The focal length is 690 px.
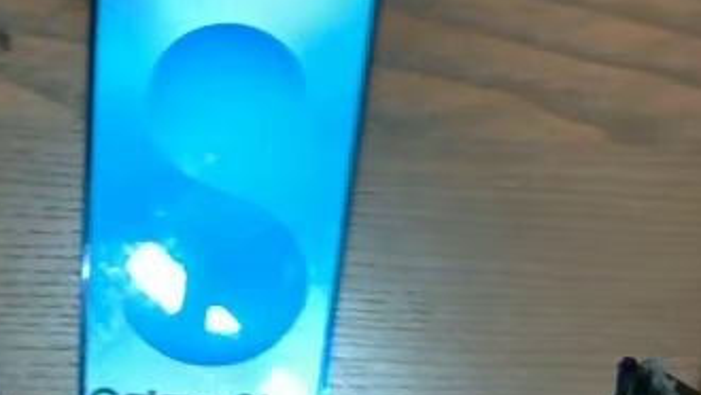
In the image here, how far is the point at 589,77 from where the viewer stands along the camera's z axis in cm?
21.1

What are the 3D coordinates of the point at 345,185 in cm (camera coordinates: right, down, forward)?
(-0.2, -0.4, 19.8)

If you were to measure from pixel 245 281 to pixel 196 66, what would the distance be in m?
0.064

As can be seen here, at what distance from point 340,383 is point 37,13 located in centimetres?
14.6

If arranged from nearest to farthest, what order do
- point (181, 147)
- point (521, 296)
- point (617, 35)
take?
point (181, 147)
point (617, 35)
point (521, 296)

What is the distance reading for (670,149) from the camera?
22.4 cm

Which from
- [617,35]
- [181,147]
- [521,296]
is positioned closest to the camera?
[181,147]

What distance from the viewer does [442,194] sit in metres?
0.215

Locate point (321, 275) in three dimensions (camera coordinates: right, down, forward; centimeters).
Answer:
(-0.9, 2.3, 20.6)

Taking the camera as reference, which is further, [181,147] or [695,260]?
[695,260]

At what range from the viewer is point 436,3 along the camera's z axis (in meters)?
0.195

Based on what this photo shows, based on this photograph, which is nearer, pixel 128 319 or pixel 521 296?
pixel 128 319

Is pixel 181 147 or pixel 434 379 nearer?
pixel 181 147

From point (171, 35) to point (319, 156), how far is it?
0.052 m

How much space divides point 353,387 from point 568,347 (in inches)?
2.94

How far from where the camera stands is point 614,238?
9.11 inches

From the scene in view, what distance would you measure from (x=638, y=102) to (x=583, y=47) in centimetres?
2.6

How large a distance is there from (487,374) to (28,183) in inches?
6.27

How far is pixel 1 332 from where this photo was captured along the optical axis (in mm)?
203

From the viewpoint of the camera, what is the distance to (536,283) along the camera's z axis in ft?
0.759

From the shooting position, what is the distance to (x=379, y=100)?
0.662ft

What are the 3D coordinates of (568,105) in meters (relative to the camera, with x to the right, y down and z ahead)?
(0.066, -0.028, 0.213)

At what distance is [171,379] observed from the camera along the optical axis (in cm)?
20.9
